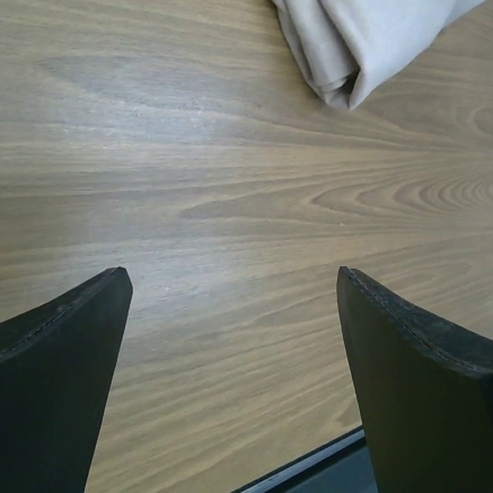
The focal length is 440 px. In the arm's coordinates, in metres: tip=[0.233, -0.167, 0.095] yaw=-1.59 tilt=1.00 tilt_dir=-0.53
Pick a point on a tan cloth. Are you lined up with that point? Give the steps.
Tan cloth: at (361, 12)
Where the gripper would land if lowered vertically: (131, 251)
Error right in the picture: about 0.114 m
Error up in the picture: about 0.127 m
Picture right, in the arm's axes = (cos(yaw), sin(yaw)) = (cos(-1.59), sin(-1.59)) = (-0.019, -1.000)
Picture up, in the arm's axes = (-sin(yaw), cos(yaw)) = (1.000, -0.019)
Move = error right * picture right + error up * picture up = 0.114 * (-0.019, -1.000) + 0.127 * (1.000, -0.019) = (0.125, -0.116) m
New position = tip + move = (0.233, -0.167) + (0.125, -0.116) = (0.358, -0.283) m
Length of the move = sqrt(0.125^2 + (-0.116)^2) = 0.171 m
Lined up (within 0.02 m)? 0.171 >= 0.02, so no
